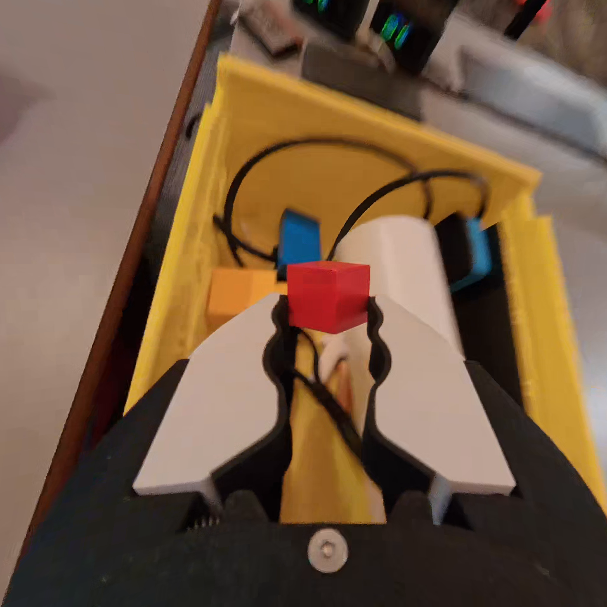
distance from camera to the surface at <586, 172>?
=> 43.7 cm
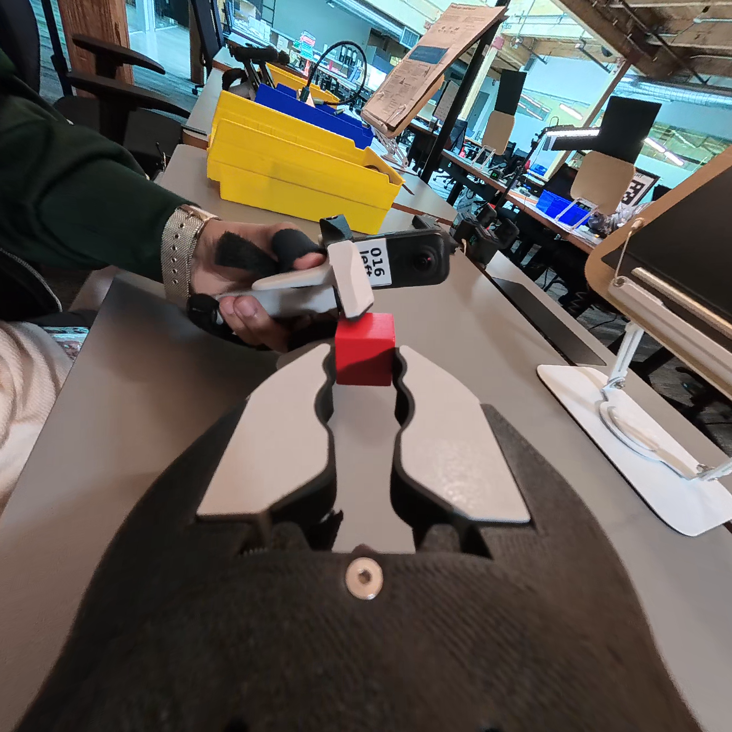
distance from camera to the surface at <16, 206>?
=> 21.0 cm
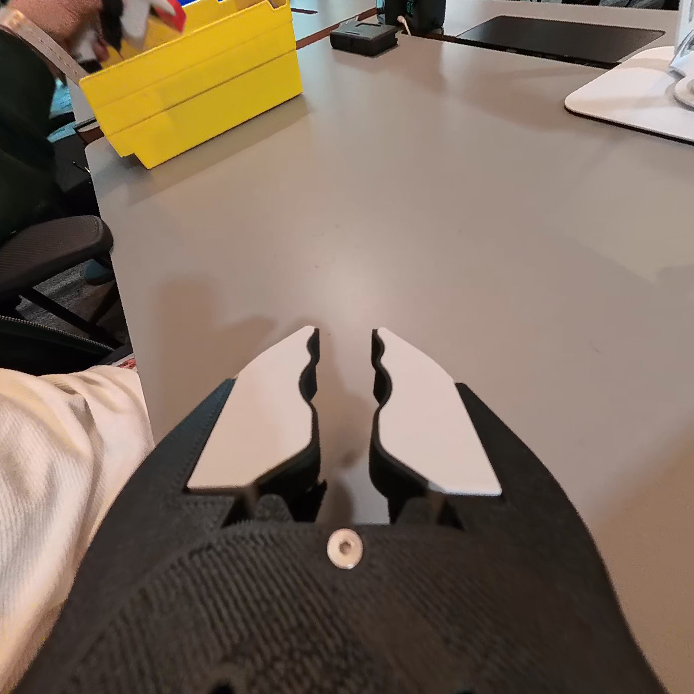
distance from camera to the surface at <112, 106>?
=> 34.4 cm
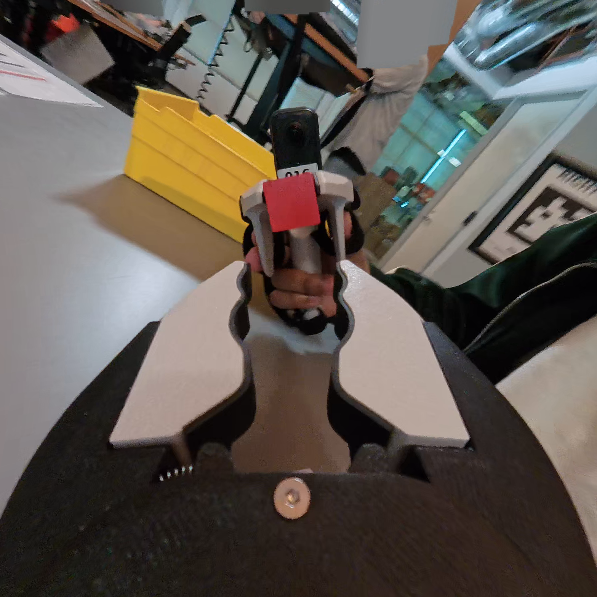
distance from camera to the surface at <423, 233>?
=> 375.4 cm
